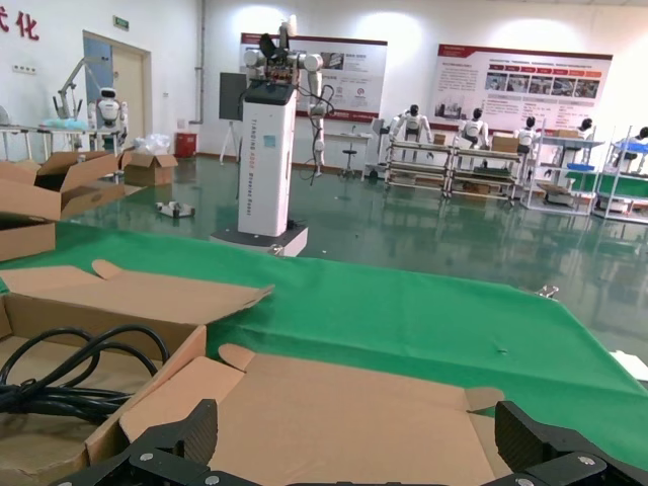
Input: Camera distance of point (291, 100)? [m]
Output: about 2.458 m
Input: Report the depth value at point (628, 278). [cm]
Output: about 345.3 cm
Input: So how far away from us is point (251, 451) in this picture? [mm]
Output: about 316 mm
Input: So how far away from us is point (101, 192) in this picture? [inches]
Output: about 36.9 in
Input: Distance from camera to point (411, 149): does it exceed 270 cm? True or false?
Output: true
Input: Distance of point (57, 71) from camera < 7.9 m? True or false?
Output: true
